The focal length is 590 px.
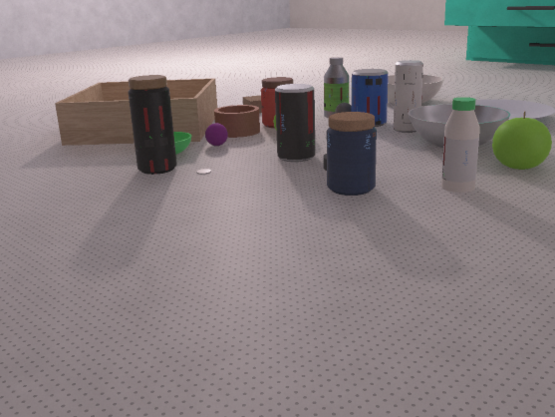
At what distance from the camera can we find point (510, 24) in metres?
1.83

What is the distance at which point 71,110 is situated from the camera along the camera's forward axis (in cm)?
115.2

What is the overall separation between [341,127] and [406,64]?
392mm

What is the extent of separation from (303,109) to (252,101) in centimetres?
44.3

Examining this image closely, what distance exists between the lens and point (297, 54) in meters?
2.59

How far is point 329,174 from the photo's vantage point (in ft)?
2.75

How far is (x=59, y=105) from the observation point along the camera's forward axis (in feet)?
3.77

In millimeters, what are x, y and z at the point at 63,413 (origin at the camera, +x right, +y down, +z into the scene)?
(-152, 146, 421)

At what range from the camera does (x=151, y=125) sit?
36.69 inches

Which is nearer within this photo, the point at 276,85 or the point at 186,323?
the point at 186,323

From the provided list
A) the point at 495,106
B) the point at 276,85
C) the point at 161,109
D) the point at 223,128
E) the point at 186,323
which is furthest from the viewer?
the point at 495,106

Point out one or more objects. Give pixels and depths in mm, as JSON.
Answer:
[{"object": "bin", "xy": [117, 118], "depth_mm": 1154}, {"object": "jar", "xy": [351, 153], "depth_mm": 804}, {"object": "ball", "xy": [216, 135], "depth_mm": 1099}]

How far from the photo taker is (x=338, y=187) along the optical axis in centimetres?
82.8

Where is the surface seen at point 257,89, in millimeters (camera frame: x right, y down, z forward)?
(-59, -350, 1739)

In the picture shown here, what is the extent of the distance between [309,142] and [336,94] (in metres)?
0.34

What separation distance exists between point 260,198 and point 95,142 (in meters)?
0.49

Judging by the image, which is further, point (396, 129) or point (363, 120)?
point (396, 129)

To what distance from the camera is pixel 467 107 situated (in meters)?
0.79
